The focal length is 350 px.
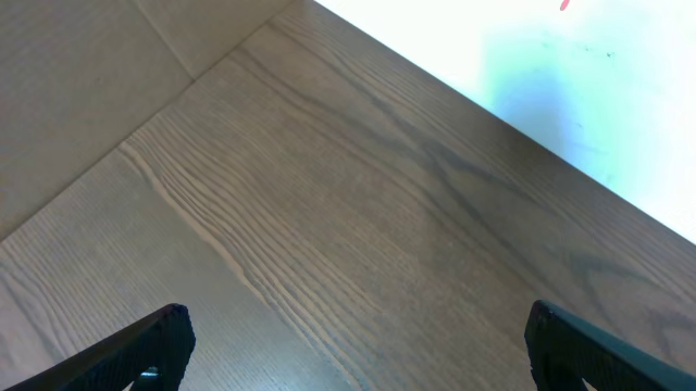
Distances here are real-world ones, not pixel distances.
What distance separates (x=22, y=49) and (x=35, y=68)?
21 millimetres

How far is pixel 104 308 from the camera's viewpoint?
0.39 metres

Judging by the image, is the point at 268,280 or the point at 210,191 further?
the point at 210,191

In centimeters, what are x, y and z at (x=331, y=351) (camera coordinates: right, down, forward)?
(-2.0, 16.0, 36.3)

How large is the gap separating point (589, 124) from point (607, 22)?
0.373 feet

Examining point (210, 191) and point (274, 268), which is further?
point (210, 191)

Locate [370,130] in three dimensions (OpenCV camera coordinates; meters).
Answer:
(0.026, -0.084, 0.454)

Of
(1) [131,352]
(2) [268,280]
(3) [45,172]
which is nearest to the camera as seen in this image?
(1) [131,352]

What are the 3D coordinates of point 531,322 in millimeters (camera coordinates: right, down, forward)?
(48, 34, 94)

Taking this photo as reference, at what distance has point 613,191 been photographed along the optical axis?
40.7 centimetres

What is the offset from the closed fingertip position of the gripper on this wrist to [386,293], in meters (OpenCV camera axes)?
(0.040, 0.071, 0.286)

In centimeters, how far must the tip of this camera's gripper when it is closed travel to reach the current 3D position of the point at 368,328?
29.4

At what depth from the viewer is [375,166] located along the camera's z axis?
0.44 metres

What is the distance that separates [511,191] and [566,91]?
4.73 inches

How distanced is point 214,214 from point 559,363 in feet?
1.33

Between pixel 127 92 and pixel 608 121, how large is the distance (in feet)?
1.79

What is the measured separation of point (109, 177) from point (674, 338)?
0.67 meters

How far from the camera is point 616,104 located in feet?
1.08

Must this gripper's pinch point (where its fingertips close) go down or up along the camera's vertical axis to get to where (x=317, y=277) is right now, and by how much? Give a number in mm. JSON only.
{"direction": "down", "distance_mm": 56}

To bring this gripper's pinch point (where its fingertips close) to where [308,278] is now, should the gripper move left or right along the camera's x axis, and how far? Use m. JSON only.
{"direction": "left", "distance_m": 0.046}

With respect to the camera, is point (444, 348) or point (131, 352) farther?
point (444, 348)

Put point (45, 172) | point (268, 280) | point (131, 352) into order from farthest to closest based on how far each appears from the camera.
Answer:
point (45, 172) → point (268, 280) → point (131, 352)

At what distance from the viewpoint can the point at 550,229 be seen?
15.58 inches

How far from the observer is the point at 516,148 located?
0.43m

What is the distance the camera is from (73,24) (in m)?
0.35

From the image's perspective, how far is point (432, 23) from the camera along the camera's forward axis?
0.42m

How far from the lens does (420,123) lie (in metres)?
0.46
